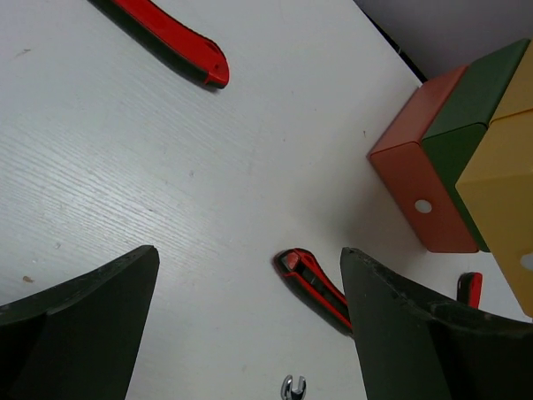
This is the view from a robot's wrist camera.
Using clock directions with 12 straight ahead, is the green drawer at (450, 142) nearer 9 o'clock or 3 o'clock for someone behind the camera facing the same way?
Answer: 3 o'clock
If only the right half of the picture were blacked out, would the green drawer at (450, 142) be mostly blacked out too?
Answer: yes
